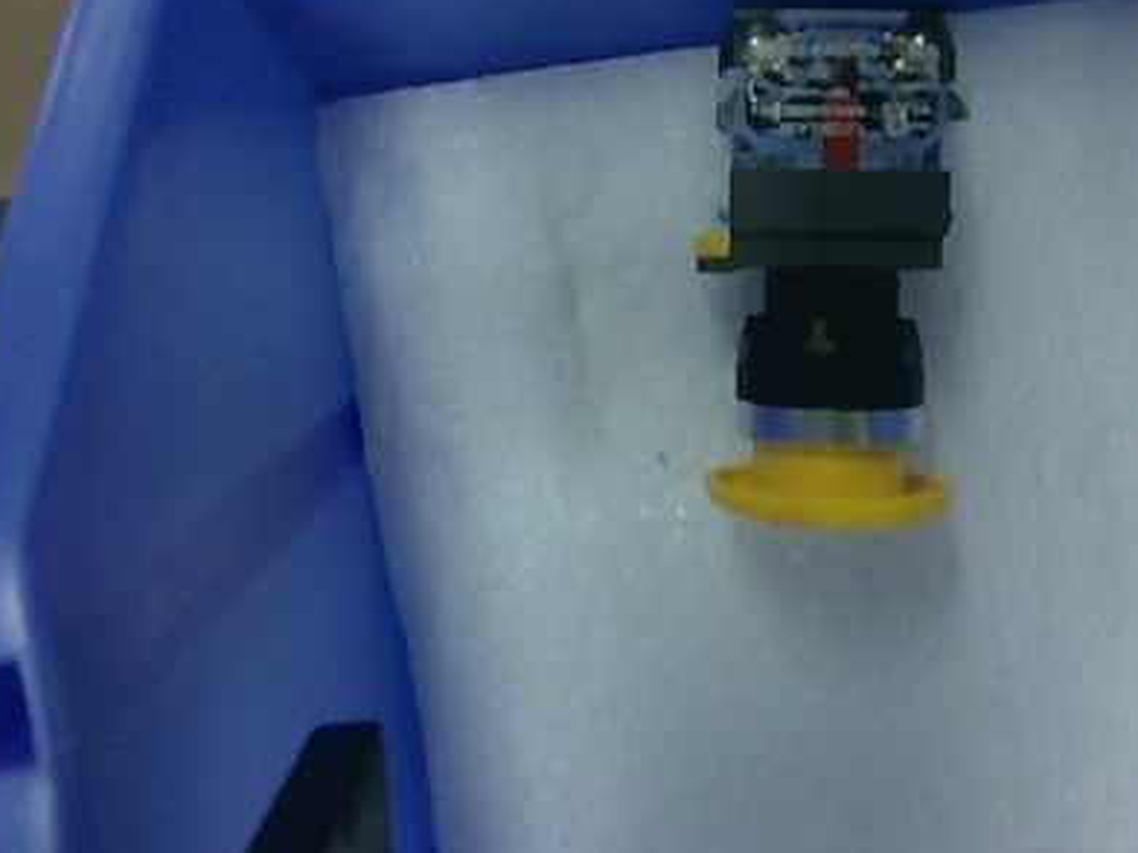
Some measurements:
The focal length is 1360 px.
Operator: How long is it, the yellow cap at [810, 484]? Measure in mm. Leave out the unit.
Robot: 42
Operator: How wide is the yellow cap at [810, 484] from the gripper's point of view? Measure in mm. Leave out the unit.
Robot: 13
Operator: How much distance separates the camera from the bin? Measure in mm. Leave out the unit.
Robot: 176
Operator: What depth would a depth sensor at the camera report for the yellow cap at [810, 484]? Measure in mm. Leave out the unit.
Robot: 228
